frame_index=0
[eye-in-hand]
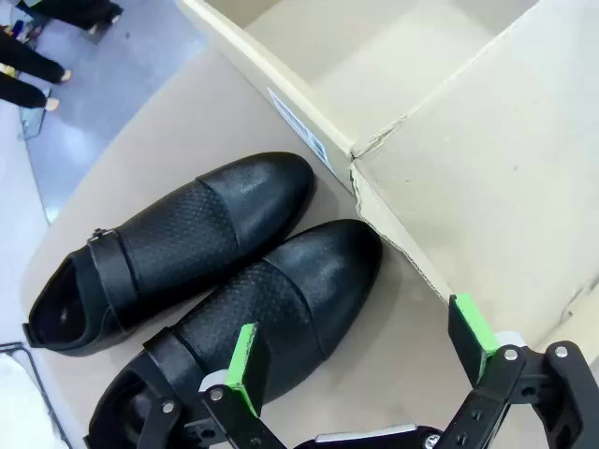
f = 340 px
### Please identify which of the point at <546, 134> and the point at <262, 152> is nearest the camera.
the point at <546, 134>

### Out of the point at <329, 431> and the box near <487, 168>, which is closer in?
the box near <487, 168>

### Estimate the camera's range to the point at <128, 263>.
20.5 cm

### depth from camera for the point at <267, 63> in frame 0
15.0 cm

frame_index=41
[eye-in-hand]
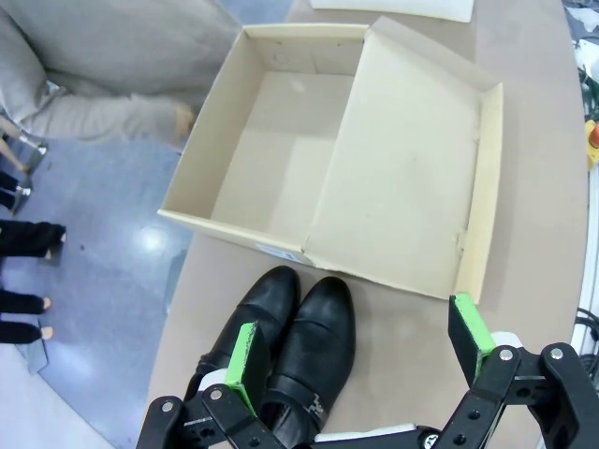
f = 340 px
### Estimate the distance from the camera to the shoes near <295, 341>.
40.1 cm

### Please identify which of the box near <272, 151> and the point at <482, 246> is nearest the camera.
the point at <482, 246>

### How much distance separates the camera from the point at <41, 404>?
170.2 cm

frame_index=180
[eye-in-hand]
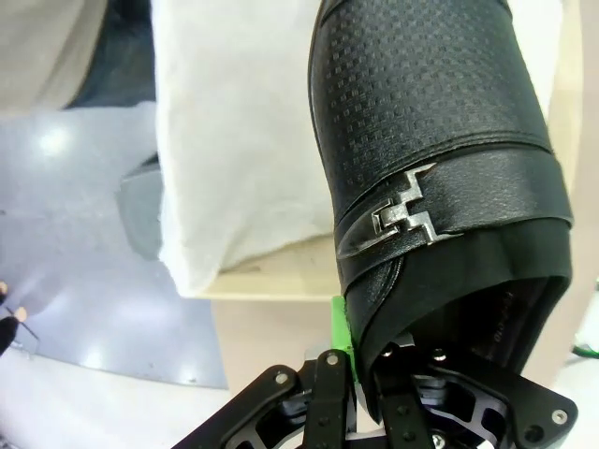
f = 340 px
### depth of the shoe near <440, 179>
9.0 cm

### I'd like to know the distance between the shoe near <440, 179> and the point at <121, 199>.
97.3 cm

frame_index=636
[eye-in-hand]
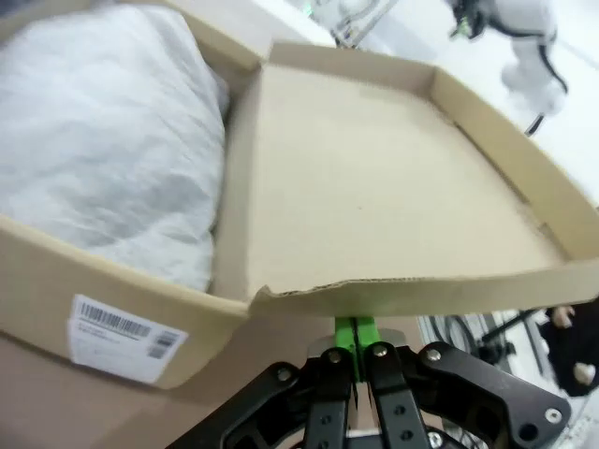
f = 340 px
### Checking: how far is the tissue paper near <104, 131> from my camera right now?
17.2 cm

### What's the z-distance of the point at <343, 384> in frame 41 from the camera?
39.4 cm

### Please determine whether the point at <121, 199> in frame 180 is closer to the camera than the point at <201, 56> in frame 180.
no

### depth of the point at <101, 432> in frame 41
150.7 cm

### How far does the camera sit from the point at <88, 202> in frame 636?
16.1 cm

